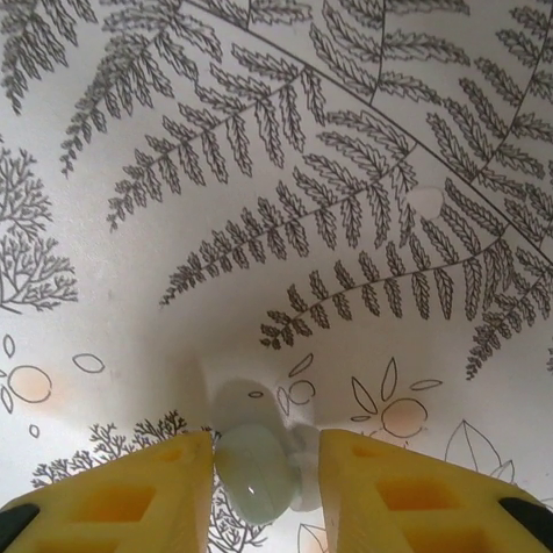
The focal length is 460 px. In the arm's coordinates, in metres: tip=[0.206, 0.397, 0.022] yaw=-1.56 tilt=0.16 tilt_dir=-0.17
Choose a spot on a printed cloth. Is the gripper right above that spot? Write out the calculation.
Printed cloth: pixel (270, 174)
Going straight down, the gripper lands at: (266, 445)
Gap right in the picture ≈ 0.002 m
Gap up in the picture ≈ 0.056 m
Picture right, in the arm's axes = (cos(yaw), sin(yaw)) = (cos(-1.56), sin(-1.56)) = (0.011, -1.000)
Picture up, in the arm's axes = (-sin(yaw), cos(yaw)) = (1.000, 0.011)
Move = gap right × picture right + gap up × picture up = 0.002 × (0.011, -1.000) + 0.056 × (1.000, 0.011) = (0.056, -0.001) m
Goal = tip + move = (0.206, 0.397) + (0.056, -0.001) = (0.262, 0.396) m
Distance to move = √(0.056² + (-0.001)²) = 0.056 m
Lined up (within 0.02 m)? 0.056 ≥ 0.02, so no
